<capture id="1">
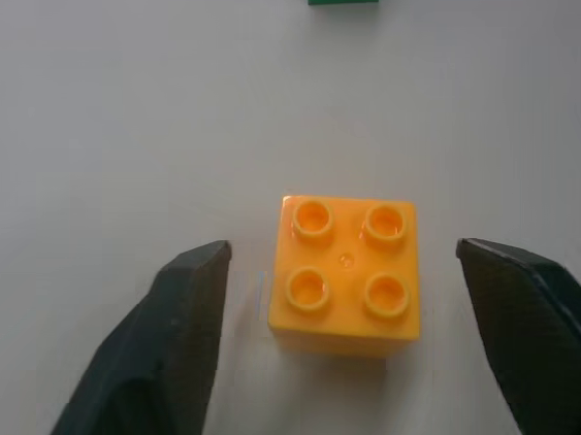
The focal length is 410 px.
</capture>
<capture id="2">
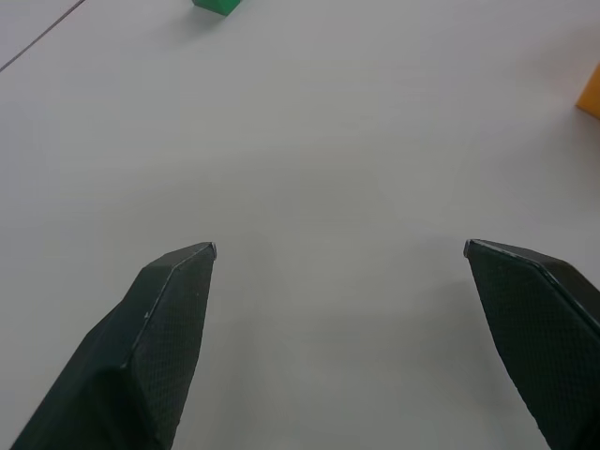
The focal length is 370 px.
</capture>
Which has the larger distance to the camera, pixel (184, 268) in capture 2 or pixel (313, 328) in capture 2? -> pixel (313, 328) in capture 2
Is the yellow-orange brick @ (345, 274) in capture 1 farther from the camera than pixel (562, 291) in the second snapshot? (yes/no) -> yes
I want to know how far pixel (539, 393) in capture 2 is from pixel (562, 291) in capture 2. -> 21 millimeters
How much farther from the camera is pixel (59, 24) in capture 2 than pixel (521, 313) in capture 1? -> 174 millimeters
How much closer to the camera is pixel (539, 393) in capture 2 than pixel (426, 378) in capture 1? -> 30 millimeters
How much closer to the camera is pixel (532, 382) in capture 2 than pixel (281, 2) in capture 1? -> 105 millimeters
